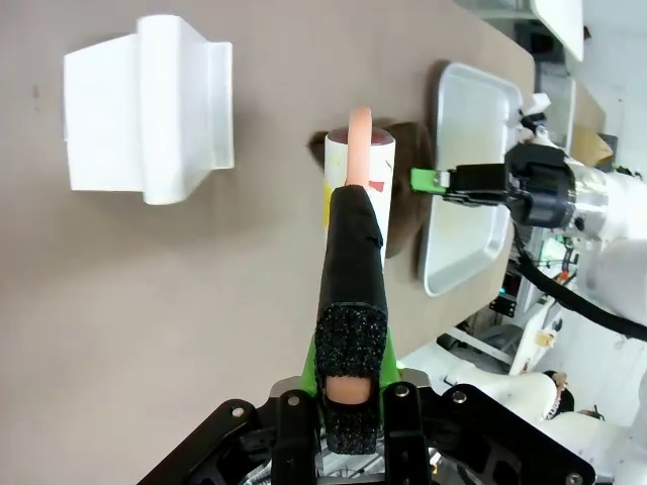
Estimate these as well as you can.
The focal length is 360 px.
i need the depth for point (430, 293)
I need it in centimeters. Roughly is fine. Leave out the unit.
57

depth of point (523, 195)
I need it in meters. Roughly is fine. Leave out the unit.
0.33

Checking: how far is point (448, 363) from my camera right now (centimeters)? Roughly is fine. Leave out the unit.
85

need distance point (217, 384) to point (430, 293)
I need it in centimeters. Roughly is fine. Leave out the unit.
36

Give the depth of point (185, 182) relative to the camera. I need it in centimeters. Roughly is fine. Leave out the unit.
20

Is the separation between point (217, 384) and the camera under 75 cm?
Yes

